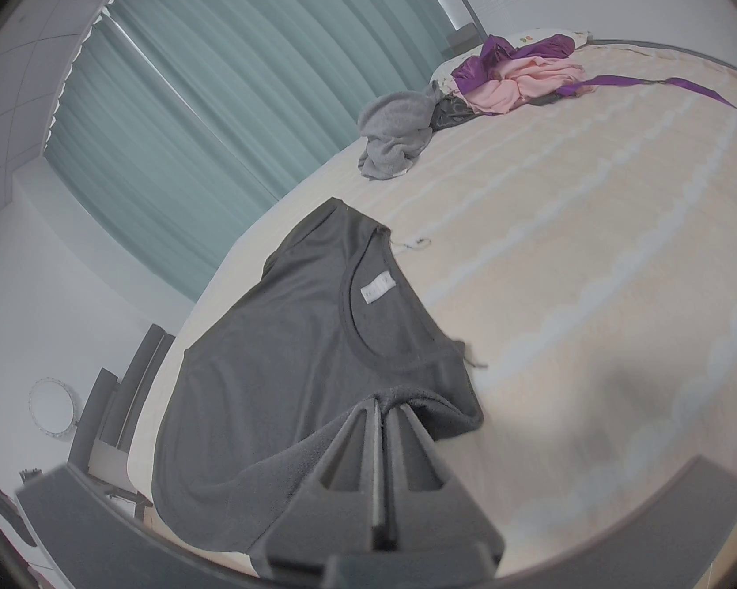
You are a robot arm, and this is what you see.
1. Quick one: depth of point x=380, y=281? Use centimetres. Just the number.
21.1
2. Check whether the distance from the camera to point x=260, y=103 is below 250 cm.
yes
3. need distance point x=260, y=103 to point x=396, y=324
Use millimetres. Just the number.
1729
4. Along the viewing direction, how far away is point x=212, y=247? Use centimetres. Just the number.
182.6
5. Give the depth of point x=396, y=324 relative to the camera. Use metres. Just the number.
0.173
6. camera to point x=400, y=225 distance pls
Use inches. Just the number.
10.2
